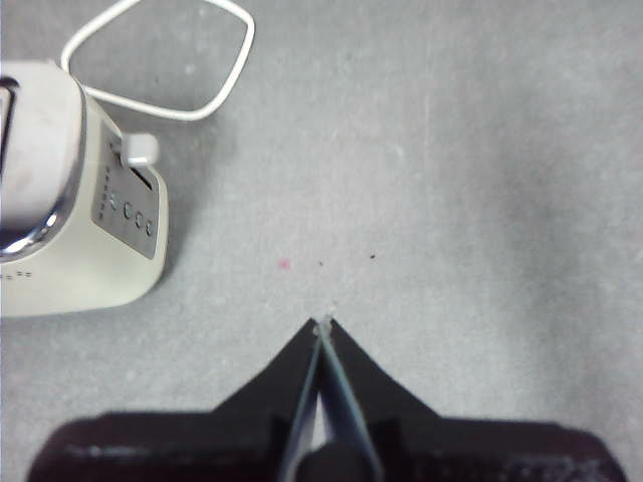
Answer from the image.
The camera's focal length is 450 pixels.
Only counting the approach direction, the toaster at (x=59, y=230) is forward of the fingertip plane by 15.6 centimeters.
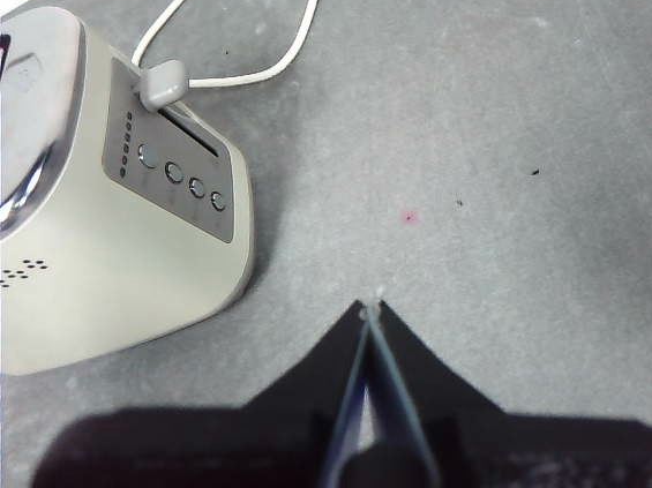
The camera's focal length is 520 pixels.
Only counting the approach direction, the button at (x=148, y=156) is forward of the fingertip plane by 17.1 centimeters.
